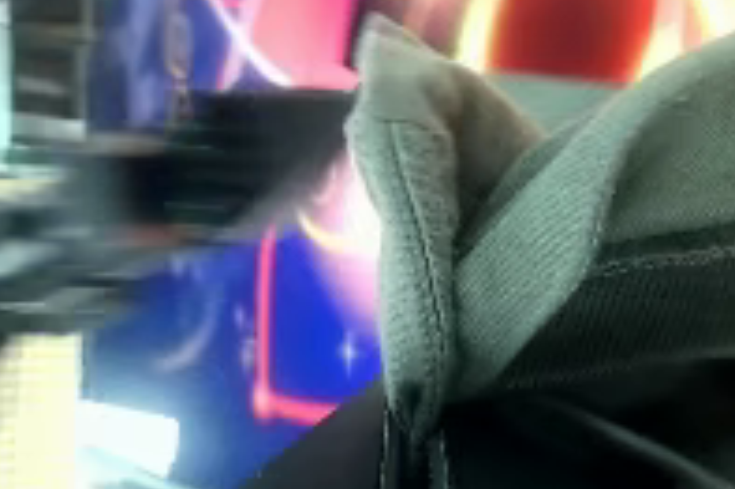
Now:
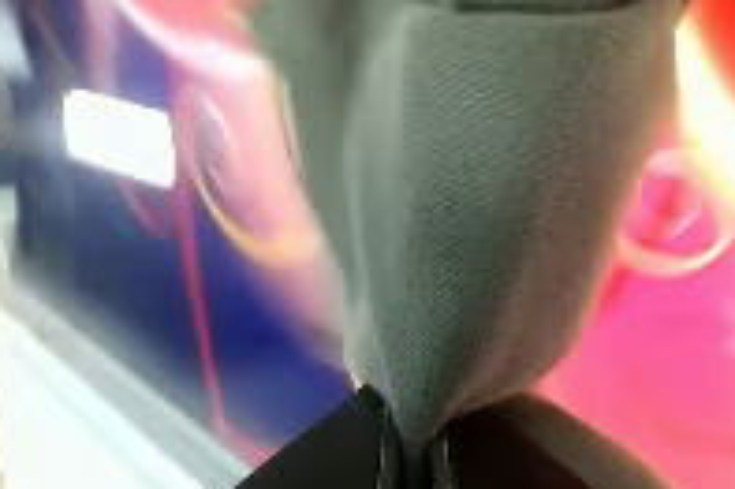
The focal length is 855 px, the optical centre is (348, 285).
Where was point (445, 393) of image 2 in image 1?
moved
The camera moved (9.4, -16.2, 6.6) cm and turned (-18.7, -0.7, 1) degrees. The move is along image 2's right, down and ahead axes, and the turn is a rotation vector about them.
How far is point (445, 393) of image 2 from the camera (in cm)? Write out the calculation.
In image 1: it moved, so can't triangulate
Depth ≈ 11.7 cm
